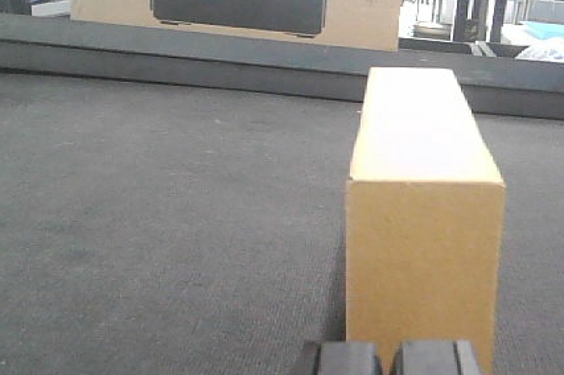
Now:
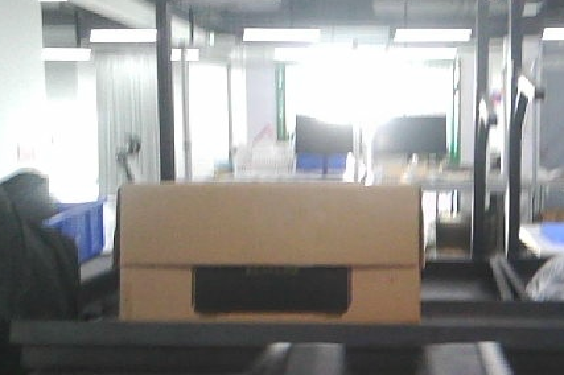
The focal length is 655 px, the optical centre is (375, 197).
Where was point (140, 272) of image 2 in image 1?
out of view
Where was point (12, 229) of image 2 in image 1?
out of view
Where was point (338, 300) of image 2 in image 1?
[311, 19]
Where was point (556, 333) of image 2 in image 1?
[537, 71]
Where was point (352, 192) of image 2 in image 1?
out of view
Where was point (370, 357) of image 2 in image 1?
[341, 82]
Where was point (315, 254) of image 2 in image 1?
out of view
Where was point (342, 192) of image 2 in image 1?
out of view
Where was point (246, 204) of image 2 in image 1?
out of view
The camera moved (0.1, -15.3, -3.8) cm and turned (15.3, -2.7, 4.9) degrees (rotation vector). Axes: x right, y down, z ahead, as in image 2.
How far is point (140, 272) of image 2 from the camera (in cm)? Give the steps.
Same point in image 1: out of view, so can't triangulate
Depth ~ 105.7 cm
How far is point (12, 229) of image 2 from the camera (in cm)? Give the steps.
Same point in image 1: out of view, so can't triangulate
Depth ~ 124.7 cm
